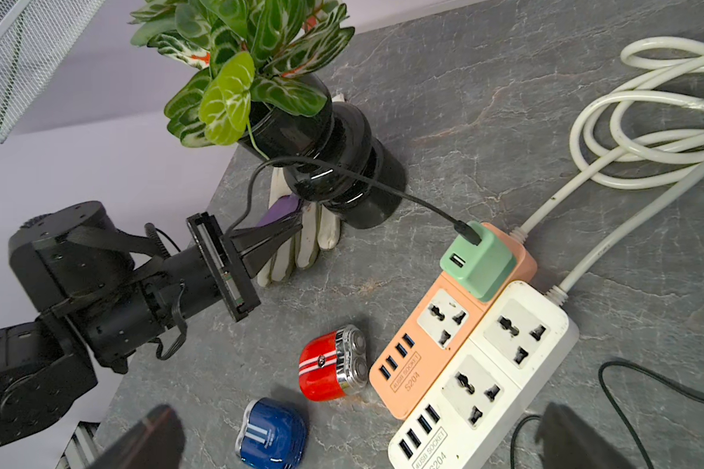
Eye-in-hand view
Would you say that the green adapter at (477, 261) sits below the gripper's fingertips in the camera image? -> no
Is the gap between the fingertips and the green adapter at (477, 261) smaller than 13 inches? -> yes
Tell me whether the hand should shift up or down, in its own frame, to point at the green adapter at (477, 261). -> down
